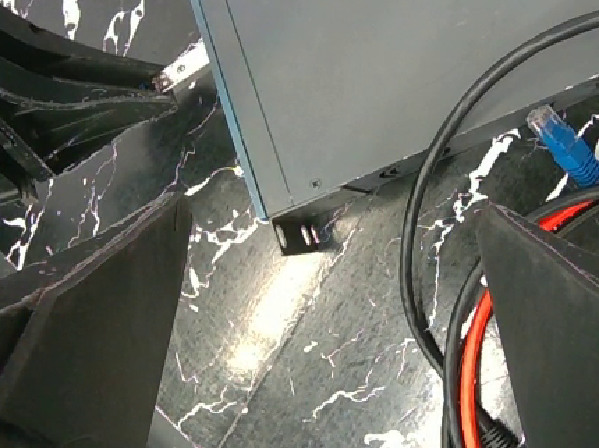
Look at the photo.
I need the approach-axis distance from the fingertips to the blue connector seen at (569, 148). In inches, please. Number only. 3
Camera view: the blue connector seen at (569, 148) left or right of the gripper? right
